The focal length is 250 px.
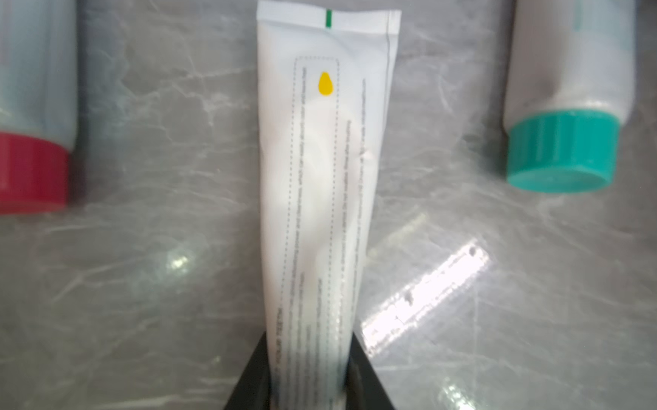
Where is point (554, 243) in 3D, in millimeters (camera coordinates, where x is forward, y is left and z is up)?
(116, -96, -15)

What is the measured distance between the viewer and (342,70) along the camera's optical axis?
0.292ft

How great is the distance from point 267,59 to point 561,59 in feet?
0.335

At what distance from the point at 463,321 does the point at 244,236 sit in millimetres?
96

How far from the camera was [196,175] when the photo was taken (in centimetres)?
9.7

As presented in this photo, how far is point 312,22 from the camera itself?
9.1cm

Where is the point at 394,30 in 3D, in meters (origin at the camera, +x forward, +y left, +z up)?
(0.093, -0.024, 0.060)

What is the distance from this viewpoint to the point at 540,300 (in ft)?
0.378

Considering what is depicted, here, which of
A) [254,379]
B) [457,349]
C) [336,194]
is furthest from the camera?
[457,349]

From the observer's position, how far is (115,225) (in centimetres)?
9.3

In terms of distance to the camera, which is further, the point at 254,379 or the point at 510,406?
the point at 510,406

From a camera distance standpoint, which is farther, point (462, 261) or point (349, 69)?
point (462, 261)

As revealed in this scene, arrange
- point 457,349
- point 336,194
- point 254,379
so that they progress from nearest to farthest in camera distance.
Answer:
point 254,379
point 336,194
point 457,349

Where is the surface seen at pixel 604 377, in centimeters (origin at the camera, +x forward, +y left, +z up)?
(11.9, -11.9, -7.0)

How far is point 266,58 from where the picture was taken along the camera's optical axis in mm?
90

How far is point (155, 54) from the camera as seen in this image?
0.095 metres

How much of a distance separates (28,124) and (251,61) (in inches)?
2.93

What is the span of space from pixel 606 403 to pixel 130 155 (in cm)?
22.1

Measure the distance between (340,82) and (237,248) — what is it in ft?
0.231

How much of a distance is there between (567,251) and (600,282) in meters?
0.020

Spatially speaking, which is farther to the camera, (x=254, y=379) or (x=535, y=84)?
(x=535, y=84)

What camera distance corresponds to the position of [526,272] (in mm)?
114

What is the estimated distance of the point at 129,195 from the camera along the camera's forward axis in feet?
0.308
